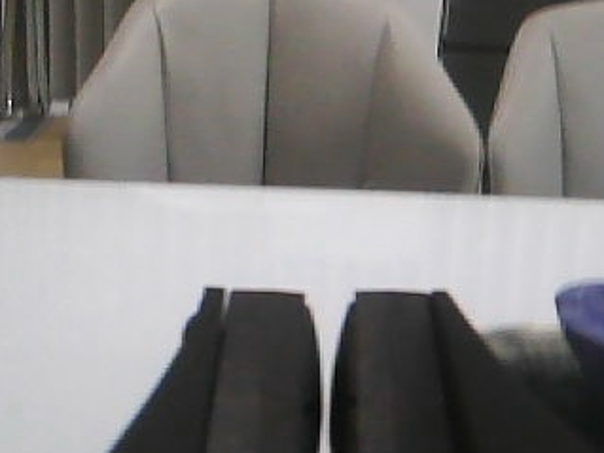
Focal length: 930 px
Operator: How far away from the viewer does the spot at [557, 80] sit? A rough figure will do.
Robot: 1.15 m
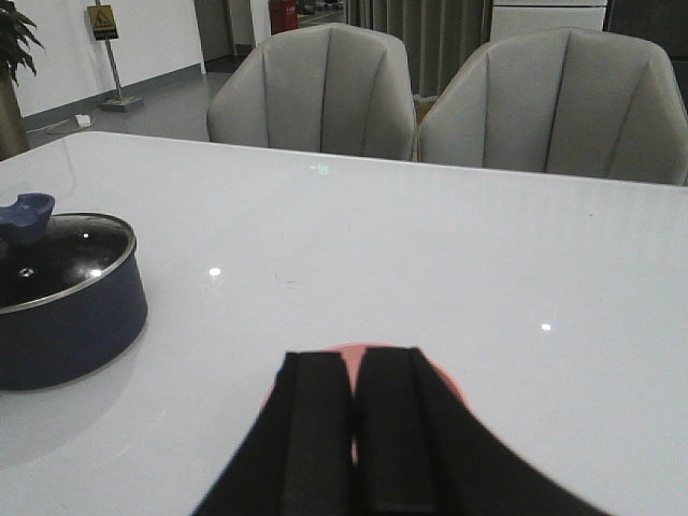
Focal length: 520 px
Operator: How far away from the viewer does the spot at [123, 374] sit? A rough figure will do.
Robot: 0.46 m
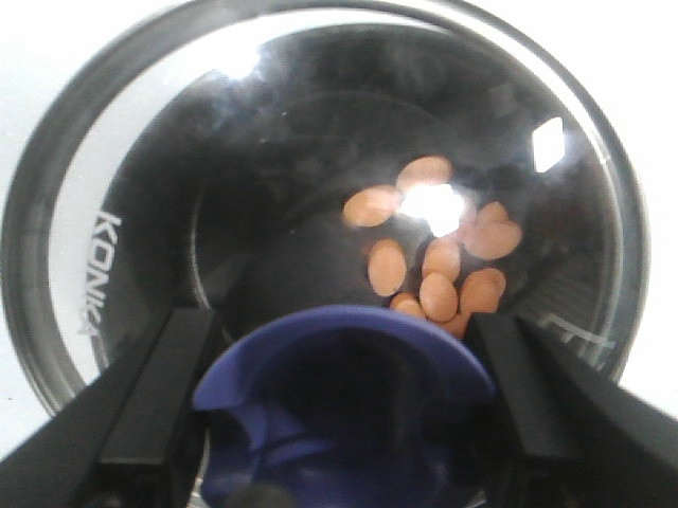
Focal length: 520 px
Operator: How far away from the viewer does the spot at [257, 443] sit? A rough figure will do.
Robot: 0.10 m
